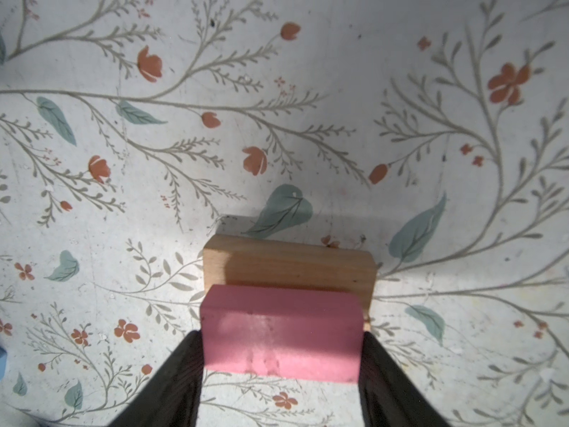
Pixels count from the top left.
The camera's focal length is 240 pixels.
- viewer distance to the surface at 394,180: 10.0 centimetres
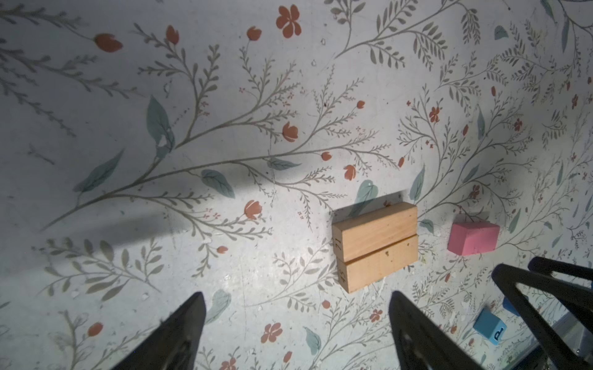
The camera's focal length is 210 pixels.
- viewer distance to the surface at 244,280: 14.4 centimetres
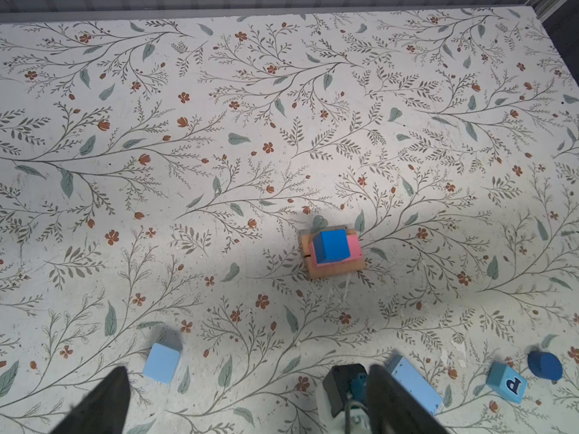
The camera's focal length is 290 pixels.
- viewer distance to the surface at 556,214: 50.6 centimetres
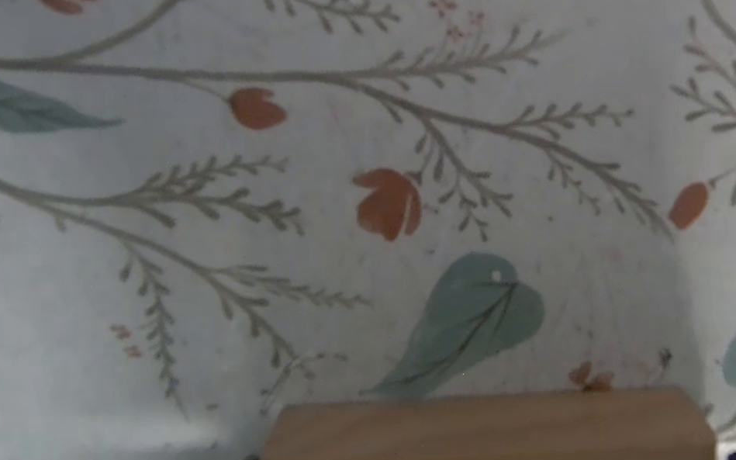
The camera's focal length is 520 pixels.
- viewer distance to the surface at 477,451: 8.5 centimetres
